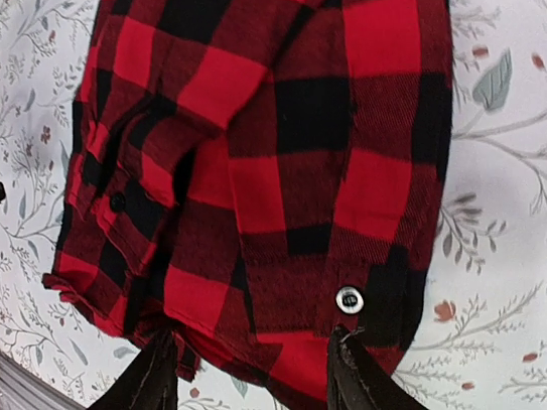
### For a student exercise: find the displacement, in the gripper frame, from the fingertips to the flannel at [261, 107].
0.006 meters right, 0.042 meters up and 0.102 meters forward.

